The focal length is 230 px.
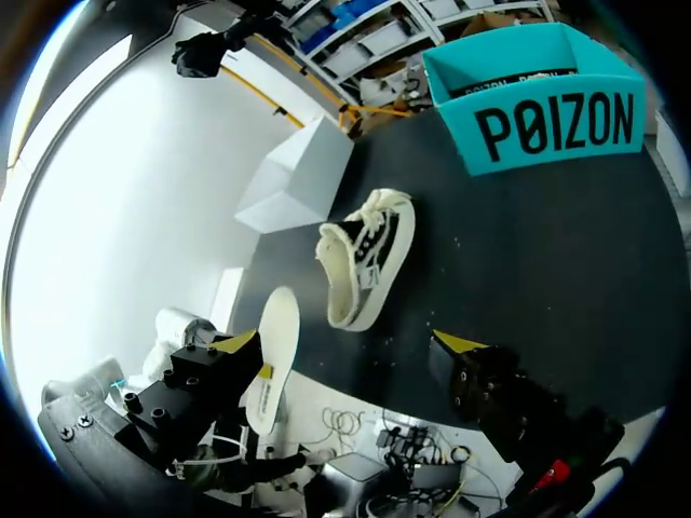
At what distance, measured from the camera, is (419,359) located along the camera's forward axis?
0.285 meters

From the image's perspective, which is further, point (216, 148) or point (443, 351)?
point (216, 148)

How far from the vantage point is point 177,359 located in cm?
6.5

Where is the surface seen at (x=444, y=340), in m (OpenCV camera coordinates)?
(0.045, 0.039, 0.094)

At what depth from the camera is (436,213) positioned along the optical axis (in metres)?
0.365

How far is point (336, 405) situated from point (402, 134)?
1.372 m

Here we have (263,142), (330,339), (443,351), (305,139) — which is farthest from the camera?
(263,142)

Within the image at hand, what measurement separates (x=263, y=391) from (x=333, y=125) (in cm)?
66.9

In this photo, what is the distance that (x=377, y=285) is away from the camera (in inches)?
13.74

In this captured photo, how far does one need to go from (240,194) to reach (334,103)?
1.455 metres

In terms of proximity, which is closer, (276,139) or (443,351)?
(443,351)

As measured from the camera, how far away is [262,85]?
5.350ft

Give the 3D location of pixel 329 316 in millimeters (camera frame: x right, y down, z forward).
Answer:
(-28, 99, 366)

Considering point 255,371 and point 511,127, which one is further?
point 511,127

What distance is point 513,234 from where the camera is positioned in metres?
0.258

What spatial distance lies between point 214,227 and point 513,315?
171.1cm

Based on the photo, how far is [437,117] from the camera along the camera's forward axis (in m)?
0.455

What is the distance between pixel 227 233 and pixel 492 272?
5.455 feet

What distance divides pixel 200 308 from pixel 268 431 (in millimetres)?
1428

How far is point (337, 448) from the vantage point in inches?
39.22

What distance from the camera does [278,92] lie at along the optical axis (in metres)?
1.729

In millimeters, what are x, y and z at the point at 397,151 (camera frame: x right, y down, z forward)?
(124, -254, 505)

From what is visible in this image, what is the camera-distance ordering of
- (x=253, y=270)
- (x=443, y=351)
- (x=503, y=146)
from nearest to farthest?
(x=443, y=351) → (x=503, y=146) → (x=253, y=270)
